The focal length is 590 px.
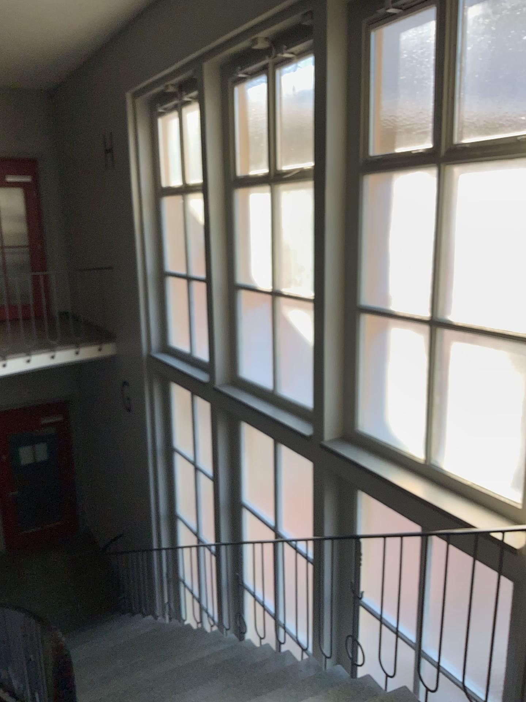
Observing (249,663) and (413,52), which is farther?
(249,663)

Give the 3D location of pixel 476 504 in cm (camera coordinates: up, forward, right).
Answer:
(-80, 305, 110)

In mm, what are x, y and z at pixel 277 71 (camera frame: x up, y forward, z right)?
(1996, 4262, 91)

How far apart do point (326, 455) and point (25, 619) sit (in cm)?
241

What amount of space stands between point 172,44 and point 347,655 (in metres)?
4.98

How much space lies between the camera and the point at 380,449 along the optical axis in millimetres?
3713

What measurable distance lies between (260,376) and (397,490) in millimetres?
1876

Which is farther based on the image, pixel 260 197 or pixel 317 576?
pixel 260 197

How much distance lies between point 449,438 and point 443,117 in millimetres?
1658

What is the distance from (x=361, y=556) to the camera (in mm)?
4031

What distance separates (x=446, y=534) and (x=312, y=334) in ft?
4.91

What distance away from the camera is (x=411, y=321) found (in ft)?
11.1

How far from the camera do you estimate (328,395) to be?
3.96 metres

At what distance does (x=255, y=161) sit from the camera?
15.2ft

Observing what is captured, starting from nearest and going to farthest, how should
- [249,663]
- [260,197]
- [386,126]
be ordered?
[386,126] → [249,663] → [260,197]

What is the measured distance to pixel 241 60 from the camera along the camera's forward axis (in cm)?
440

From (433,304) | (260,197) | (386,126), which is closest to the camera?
(433,304)

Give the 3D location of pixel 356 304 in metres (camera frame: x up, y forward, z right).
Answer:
(0.28, 3.77, 0.59)

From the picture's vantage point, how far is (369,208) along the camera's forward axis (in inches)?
146

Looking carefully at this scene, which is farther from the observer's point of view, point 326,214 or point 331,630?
point 331,630

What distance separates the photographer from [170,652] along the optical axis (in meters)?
4.84

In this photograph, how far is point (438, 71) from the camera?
2.94 meters

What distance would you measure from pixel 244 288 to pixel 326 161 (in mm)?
1522
